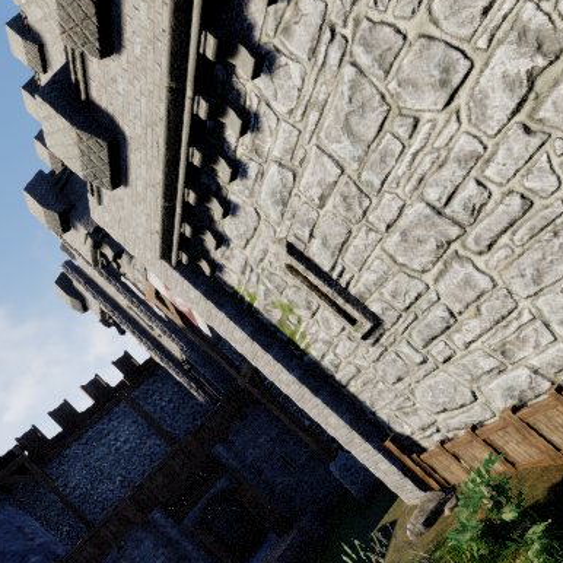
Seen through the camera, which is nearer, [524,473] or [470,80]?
[470,80]

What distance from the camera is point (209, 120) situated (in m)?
7.79

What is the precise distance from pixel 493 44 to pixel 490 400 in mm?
5269

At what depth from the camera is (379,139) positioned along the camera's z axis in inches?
251

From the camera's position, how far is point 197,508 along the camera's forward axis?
15.5 m

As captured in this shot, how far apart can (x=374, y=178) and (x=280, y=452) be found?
13.3 metres

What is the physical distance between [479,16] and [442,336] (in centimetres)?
441

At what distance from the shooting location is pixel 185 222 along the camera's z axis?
9988 mm

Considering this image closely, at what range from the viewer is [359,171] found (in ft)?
22.5

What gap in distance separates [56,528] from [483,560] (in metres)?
20.0

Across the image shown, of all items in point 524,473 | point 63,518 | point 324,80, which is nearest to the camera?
point 324,80

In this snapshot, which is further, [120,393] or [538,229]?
[120,393]

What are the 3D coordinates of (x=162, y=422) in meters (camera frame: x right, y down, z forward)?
(-6.23, 7.40, 23.64)

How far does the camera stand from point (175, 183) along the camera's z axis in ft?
30.4

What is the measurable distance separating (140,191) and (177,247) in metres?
1.40

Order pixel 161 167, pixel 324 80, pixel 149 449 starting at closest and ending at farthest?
pixel 324 80
pixel 161 167
pixel 149 449

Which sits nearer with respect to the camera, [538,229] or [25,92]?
[538,229]

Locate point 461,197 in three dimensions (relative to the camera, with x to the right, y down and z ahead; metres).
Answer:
(2.26, -1.03, 6.07)

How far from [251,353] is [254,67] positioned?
640cm

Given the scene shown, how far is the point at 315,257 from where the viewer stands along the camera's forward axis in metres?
8.47

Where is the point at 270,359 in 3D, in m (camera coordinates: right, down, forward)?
(-0.26, 1.84, 10.69)

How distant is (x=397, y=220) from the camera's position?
22.6ft

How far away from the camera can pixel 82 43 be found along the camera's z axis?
784 centimetres
